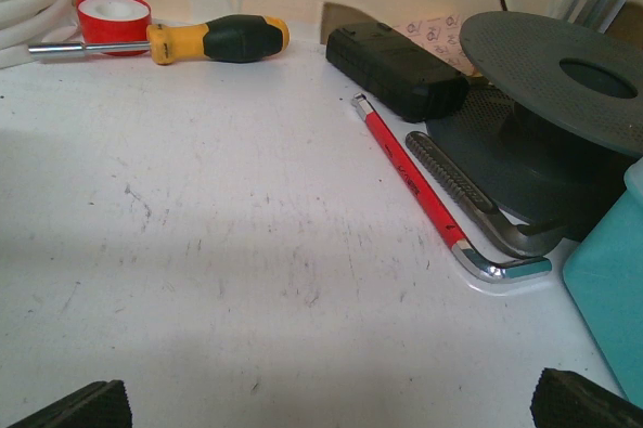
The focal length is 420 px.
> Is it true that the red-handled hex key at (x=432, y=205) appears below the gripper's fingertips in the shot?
No.
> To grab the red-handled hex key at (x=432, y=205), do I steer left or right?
Right!
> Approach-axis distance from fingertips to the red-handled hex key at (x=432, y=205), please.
Roughly 0.17 m.
